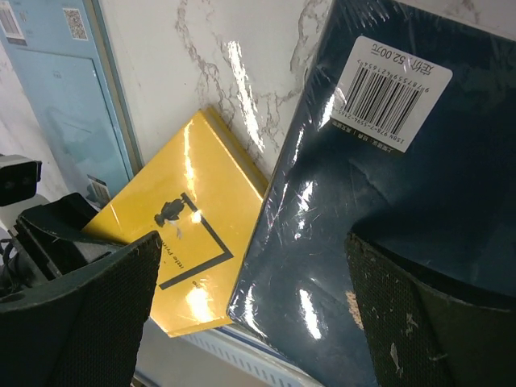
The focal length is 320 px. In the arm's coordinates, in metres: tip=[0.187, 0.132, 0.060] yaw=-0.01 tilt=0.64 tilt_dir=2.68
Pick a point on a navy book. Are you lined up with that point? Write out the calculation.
Navy book: at (364, 186)
Where the gripper would land, going straight down: (280, 209)
Gap right in the image ≈ 0.040 m
Gap up in the image ≈ 0.028 m
Image right, in the arm's axes = (cos(yaw), sin(yaw)) = (cos(-0.01), sin(-0.01)) = (1.000, -0.010)
Image up, in the arm's axes = (-sin(yaw), cos(yaw)) = (0.010, 1.000)
Move = gap right × image right + gap up × image up = 0.040 × (1.000, -0.010) + 0.028 × (0.010, 1.000) = (0.040, 0.028) m
Target = tip + move = (0.187, 0.132) + (0.040, 0.028) = (0.227, 0.160) m
Length of the move = √(0.040² + 0.028²) = 0.049 m
Lined up (within 0.02 m)? 0.049 ≥ 0.02, so no
